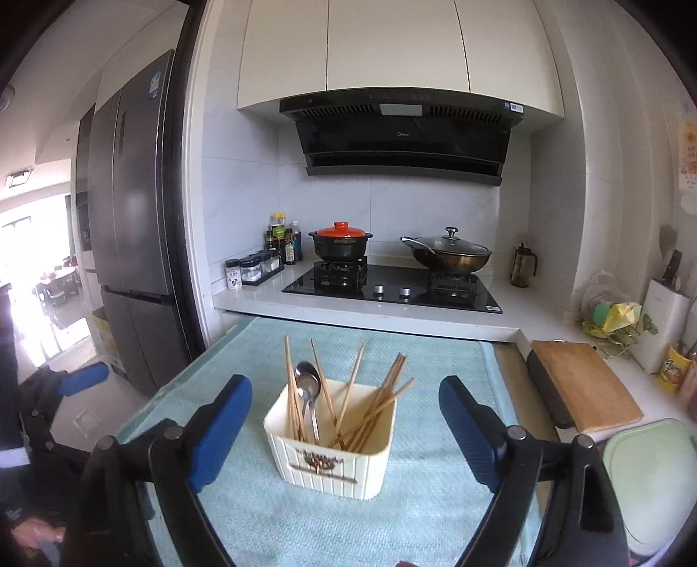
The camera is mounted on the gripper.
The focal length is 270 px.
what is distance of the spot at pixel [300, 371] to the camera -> 394 millimeters
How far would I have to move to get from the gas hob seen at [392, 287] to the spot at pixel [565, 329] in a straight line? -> 649 millimeters
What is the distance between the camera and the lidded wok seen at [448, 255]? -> 835 millimeters
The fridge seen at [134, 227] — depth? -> 846 millimeters
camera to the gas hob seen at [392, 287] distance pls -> 974 millimeters
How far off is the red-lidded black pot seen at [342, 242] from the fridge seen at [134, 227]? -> 898 millimeters
